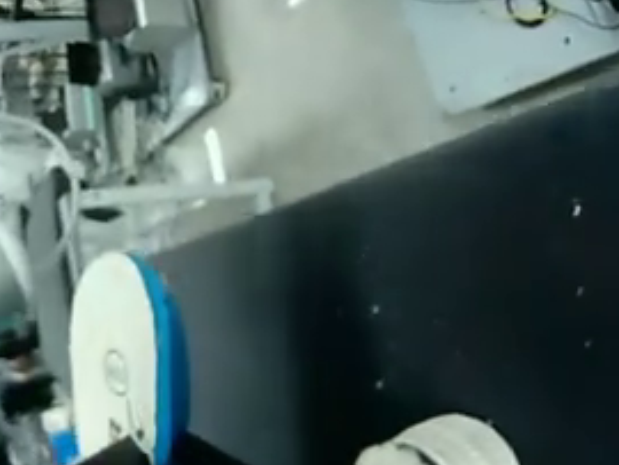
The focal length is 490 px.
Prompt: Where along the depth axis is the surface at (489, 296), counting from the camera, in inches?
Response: 8.1in

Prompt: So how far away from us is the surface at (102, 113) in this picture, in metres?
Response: 2.958m

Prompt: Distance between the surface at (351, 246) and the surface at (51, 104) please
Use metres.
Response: 3.677m

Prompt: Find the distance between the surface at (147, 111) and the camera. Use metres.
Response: 2.273m

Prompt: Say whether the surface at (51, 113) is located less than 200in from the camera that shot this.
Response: Yes

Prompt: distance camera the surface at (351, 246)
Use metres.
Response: 0.276m

